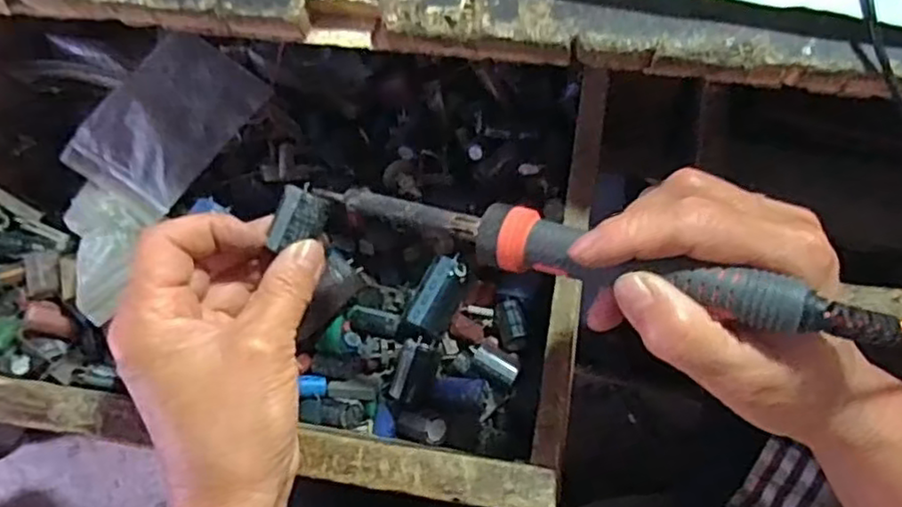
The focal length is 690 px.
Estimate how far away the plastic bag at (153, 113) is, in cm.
39.4
